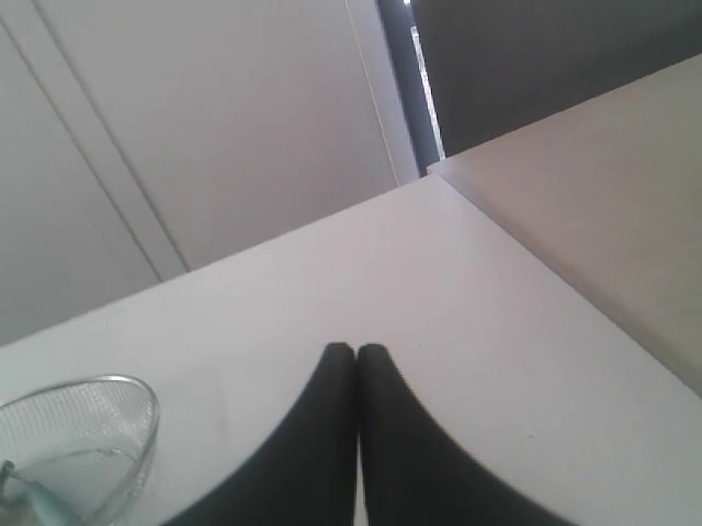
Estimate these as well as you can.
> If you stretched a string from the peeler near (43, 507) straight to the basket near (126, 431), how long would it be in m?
0.09 meters
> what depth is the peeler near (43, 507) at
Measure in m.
0.51 meters
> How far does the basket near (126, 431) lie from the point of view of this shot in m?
0.56 meters
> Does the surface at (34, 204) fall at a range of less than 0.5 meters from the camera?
No
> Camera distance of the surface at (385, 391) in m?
0.09 meters
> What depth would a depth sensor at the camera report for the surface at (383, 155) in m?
1.21 meters
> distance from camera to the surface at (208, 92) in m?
1.04 meters
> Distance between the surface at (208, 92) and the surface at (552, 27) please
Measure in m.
0.67 meters
